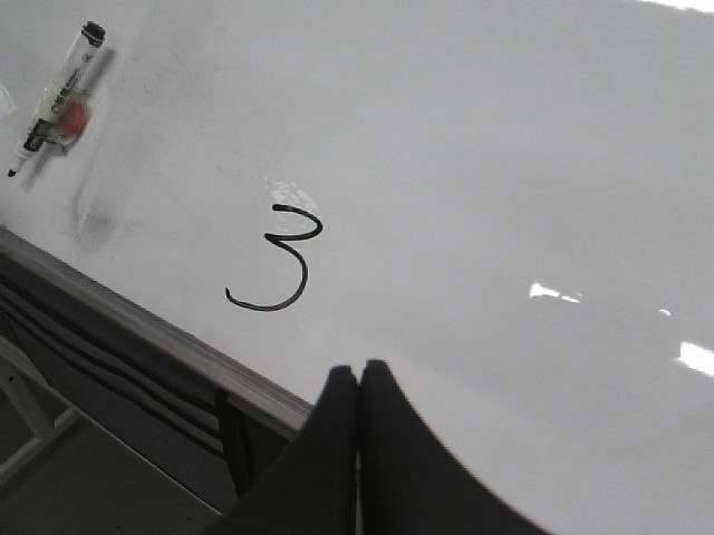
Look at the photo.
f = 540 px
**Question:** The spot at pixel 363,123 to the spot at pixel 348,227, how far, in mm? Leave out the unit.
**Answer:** 63

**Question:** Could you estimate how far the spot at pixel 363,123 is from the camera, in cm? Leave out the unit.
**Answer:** 32.4

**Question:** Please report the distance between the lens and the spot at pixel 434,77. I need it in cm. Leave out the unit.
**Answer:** 30.5

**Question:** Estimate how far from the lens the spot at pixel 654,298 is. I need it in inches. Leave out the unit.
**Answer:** 10.2

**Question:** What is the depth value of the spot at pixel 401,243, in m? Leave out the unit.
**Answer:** 0.314

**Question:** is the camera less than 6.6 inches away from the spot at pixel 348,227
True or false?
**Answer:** False.

